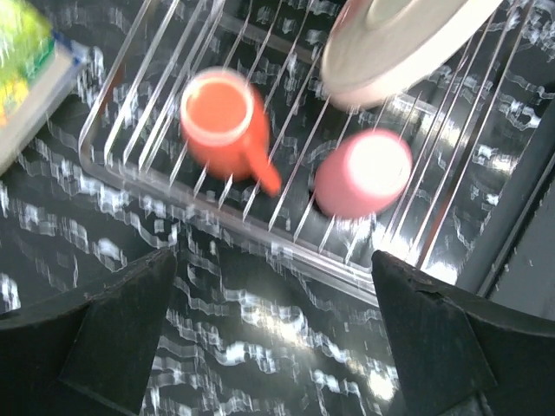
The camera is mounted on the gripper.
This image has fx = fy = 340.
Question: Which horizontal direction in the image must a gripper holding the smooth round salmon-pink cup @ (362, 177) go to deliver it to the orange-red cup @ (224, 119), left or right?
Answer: Left.

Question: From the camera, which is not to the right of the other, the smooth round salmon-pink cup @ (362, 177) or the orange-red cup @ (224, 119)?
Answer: The orange-red cup.

